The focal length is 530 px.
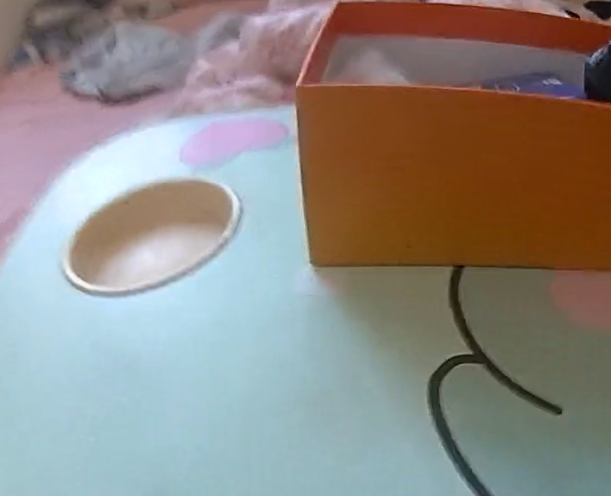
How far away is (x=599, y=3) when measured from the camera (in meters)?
0.93

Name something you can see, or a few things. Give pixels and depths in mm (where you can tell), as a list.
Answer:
- orange box (573, 189): 141 mm
- blue box (530, 84)
- green cartoon table (290, 490): 113 mm

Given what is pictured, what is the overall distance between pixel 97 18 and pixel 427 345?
1371mm

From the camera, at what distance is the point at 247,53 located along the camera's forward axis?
57.0 centimetres

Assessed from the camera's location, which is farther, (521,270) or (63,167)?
(63,167)

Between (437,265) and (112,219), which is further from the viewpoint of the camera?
(112,219)

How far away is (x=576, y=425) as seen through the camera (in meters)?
0.12

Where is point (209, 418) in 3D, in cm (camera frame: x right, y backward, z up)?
(-2.6, -13.2, -4.3)

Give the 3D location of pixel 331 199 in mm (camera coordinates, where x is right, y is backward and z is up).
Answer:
(7, -154, 14)

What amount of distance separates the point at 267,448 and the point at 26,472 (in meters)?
0.07

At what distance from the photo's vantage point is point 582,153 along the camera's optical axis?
13.3 centimetres

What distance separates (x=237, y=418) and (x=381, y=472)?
0.130 feet

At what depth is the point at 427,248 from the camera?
16.2 cm

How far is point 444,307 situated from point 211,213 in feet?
0.32

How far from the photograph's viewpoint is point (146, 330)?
0.16 metres

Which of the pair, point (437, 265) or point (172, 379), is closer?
point (172, 379)

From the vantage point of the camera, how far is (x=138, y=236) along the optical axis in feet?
0.66

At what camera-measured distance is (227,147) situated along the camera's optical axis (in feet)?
0.80
